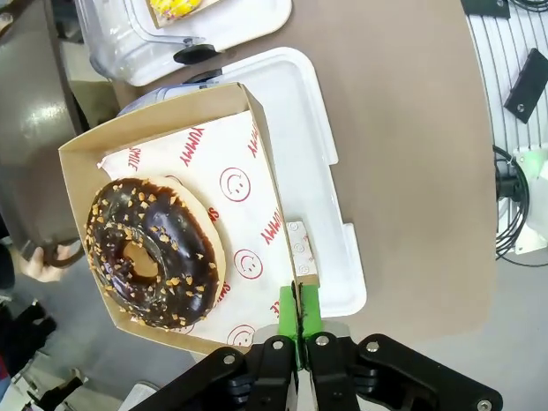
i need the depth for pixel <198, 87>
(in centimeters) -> 42.8 centimeters.
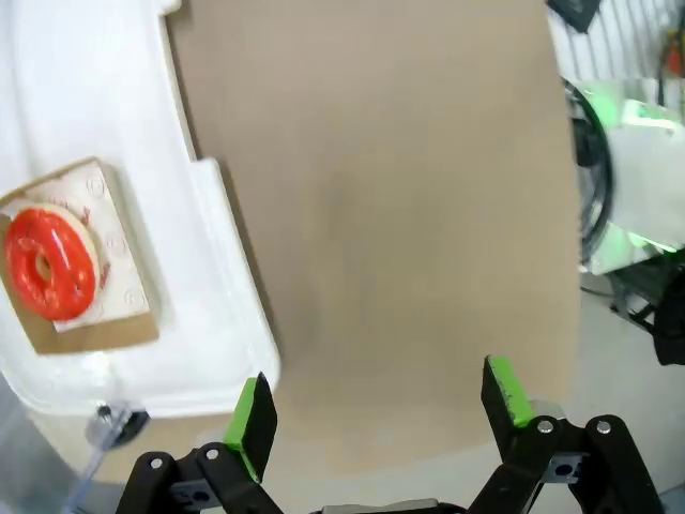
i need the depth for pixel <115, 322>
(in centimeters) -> 24.0 centimeters.
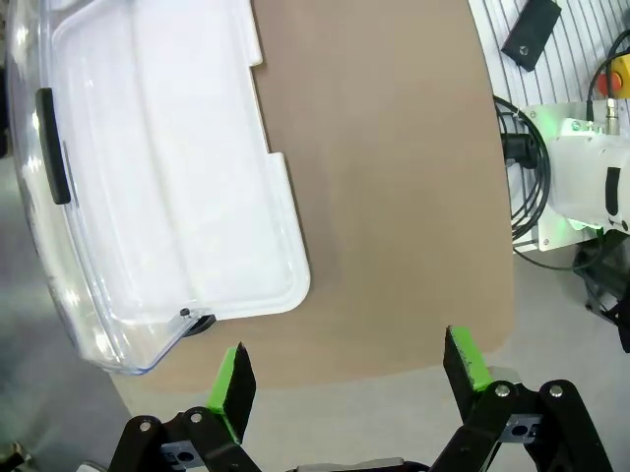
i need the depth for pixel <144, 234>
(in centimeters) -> 37.8 centimeters.
